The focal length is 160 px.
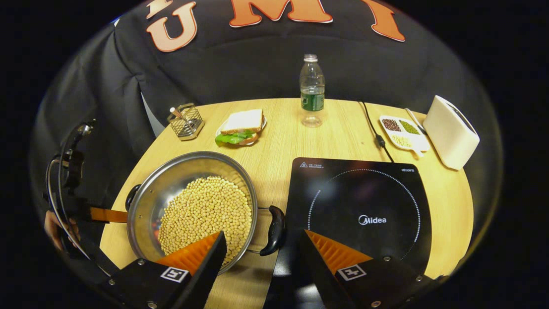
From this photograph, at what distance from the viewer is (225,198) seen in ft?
0.922

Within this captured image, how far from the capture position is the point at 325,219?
21.3 cm

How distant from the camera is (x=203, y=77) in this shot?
0.609 m

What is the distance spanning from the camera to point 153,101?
0.656m

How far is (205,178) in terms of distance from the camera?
31.8 centimetres

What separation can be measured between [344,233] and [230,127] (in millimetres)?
387

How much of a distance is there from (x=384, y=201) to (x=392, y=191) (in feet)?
0.101

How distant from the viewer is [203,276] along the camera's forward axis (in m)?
0.063

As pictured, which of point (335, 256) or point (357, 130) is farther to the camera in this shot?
point (357, 130)

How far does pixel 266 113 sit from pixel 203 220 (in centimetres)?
43.0

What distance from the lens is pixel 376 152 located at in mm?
355

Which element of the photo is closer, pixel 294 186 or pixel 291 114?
pixel 294 186

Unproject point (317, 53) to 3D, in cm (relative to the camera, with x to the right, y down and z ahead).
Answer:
(17.0, -43.3, 46.7)

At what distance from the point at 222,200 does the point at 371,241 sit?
27.3 cm

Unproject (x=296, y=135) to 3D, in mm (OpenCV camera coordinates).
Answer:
(61, -61, 440)

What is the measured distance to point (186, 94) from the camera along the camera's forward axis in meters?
0.701

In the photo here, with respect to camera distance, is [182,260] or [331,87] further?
[331,87]
